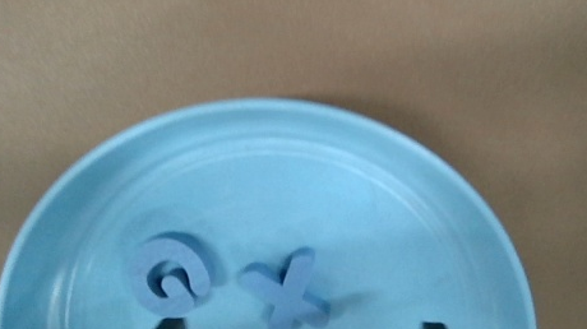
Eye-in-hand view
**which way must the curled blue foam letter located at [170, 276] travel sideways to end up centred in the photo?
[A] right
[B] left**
A

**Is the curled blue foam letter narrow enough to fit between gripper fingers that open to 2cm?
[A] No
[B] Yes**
A

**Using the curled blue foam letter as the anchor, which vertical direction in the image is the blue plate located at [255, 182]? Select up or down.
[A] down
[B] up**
B

